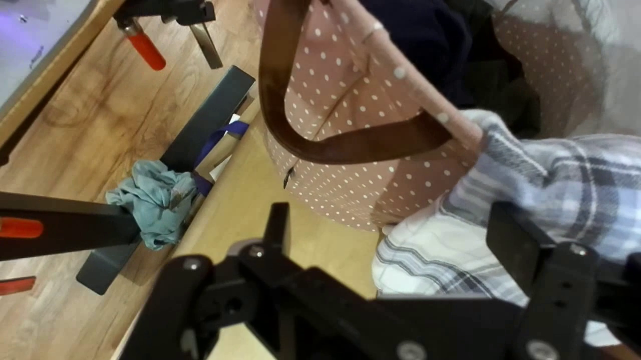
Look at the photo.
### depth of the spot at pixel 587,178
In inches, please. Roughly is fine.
Roughly 6 in from the viewpoint.

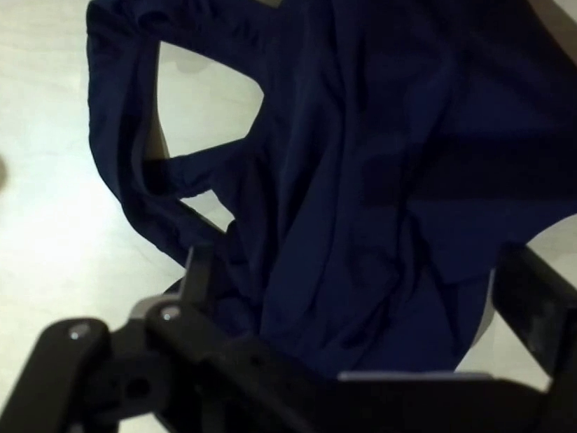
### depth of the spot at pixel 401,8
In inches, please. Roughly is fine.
Roughly 9 in from the viewpoint.

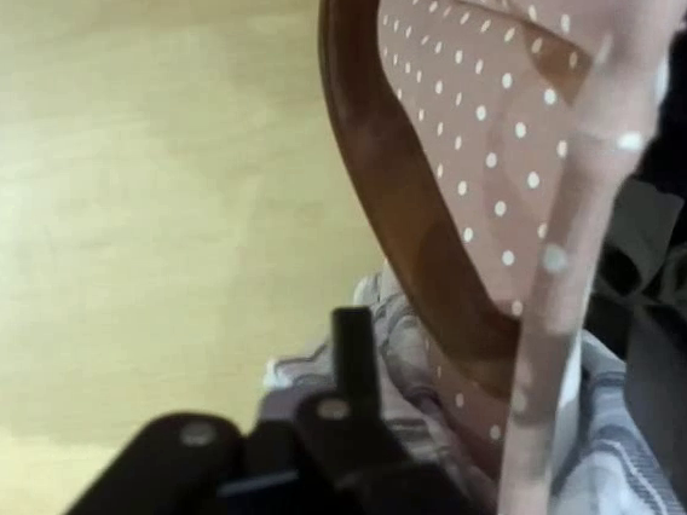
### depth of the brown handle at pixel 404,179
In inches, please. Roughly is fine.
Roughly 7 in from the viewpoint.

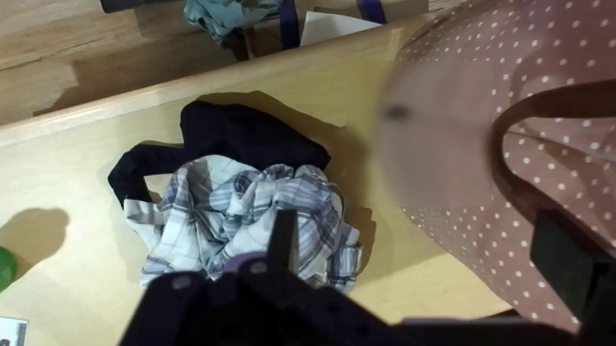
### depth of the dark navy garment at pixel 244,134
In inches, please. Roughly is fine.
Roughly 22 in from the viewpoint.

